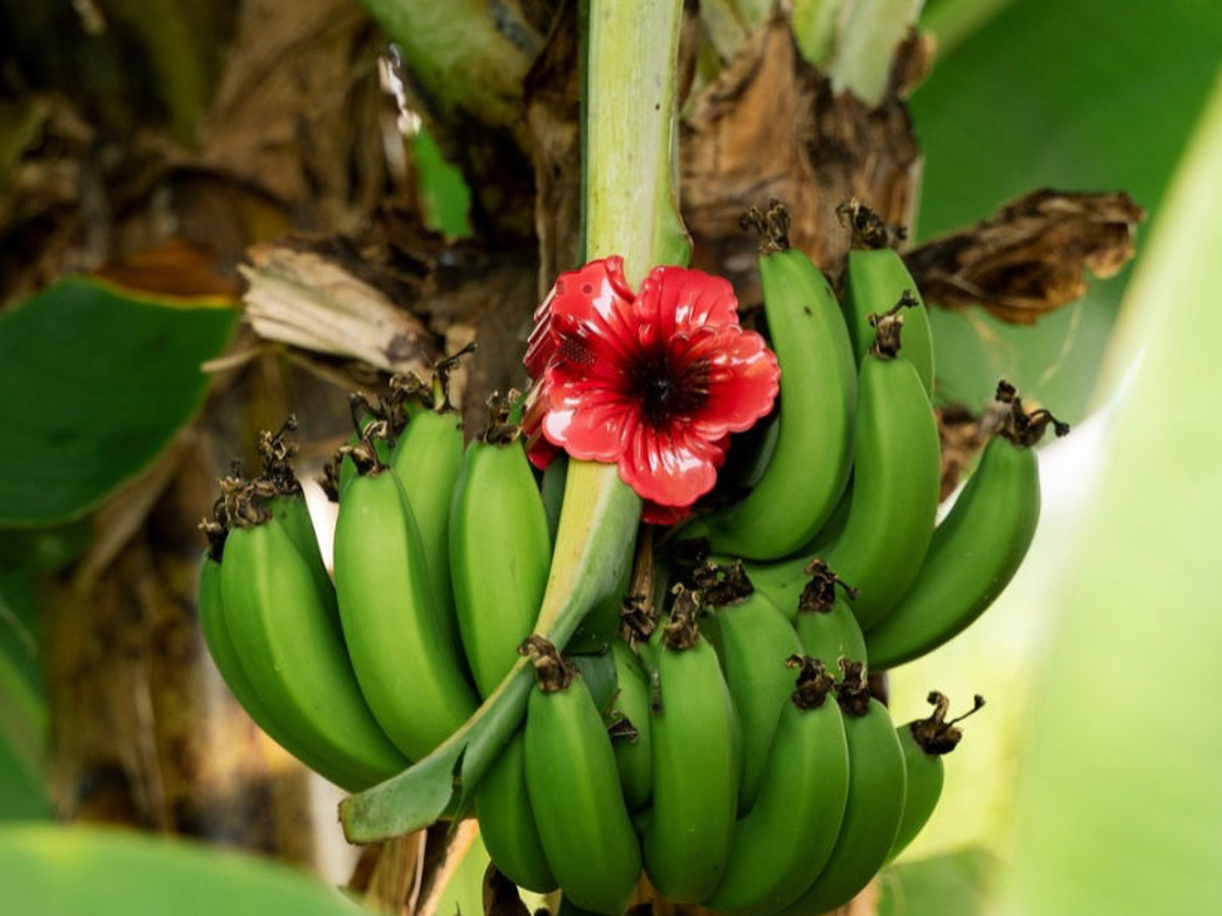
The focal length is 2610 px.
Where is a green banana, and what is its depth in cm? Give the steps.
Pixel: (799, 406)
Opposite edges: (787, 212), (787, 555)
Apparent span = 555 - 212 = 343 px
Actual span ≈ 15.4 cm
Distance = focal length × actual span / apparent span = 2610 × 15.4 / 343 = 117.2 cm
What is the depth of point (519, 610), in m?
1.108
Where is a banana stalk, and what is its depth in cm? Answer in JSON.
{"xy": [613, 215], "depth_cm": 116.6}
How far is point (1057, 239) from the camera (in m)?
1.334
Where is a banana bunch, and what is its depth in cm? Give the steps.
Pixel: (697, 642)
Opposite edges: (229, 684), (1018, 561)
Apparent span = √((1018 - 229)² + (684 - 561)²) = 799 px
Actual span ≈ 34.5 cm
Distance = focal length × actual span / apparent span = 2610 × 34.5 / 799 = 112.7 cm
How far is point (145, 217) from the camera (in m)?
1.687
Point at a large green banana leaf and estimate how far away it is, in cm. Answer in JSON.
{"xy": [24, 409], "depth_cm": 154.5}
